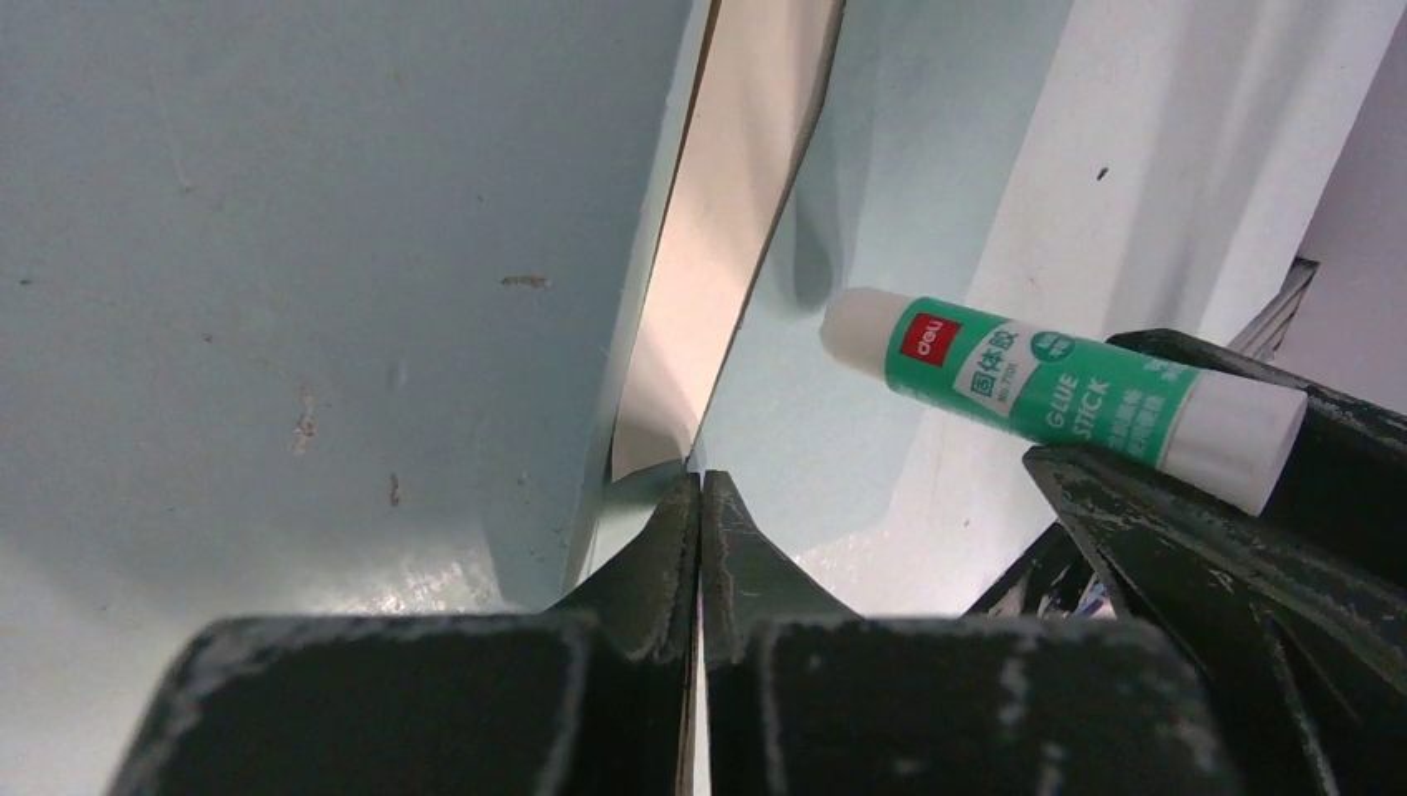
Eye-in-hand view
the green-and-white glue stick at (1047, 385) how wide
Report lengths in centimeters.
1.8 centimeters
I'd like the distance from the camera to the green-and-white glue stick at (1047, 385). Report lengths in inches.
4.6 inches
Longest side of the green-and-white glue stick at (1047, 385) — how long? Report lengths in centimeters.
7.9 centimeters
